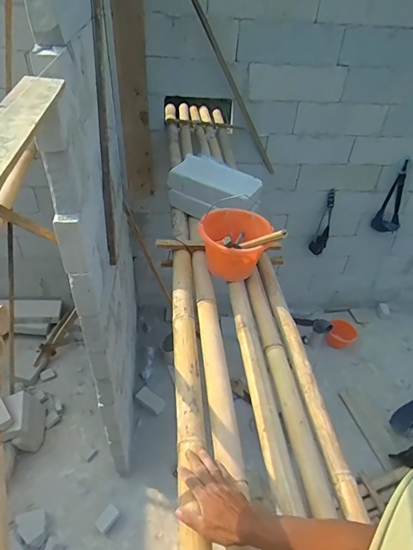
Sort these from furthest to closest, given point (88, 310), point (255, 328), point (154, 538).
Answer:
1. point (154, 538)
2. point (88, 310)
3. point (255, 328)

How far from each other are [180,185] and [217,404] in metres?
1.008

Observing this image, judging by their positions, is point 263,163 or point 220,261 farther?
point 263,163

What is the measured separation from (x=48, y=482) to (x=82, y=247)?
176.3 cm

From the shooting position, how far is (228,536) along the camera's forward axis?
62.7cm

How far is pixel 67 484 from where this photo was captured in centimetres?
223.6

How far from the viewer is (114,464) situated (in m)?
2.310

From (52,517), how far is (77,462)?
0.309m

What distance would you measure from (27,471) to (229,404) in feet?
6.527

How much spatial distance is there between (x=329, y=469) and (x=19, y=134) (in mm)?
928

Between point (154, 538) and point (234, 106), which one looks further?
point (234, 106)

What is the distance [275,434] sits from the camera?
859mm

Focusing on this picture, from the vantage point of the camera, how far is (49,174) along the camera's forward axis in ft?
3.474

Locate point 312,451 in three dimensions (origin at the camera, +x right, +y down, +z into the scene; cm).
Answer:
(23.6, 39.4, 83.1)

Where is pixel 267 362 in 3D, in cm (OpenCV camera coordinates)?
(16.8, 24.0, 101.9)

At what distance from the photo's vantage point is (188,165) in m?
1.593

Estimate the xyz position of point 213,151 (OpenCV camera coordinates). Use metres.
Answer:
(0.043, -0.722, 2.168)

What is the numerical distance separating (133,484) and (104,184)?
1.813 meters

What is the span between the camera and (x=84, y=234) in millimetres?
1205

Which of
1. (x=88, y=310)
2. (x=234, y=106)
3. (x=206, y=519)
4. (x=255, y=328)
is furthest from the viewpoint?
(x=234, y=106)

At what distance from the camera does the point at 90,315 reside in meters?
1.411

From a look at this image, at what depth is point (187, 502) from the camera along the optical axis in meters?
0.712
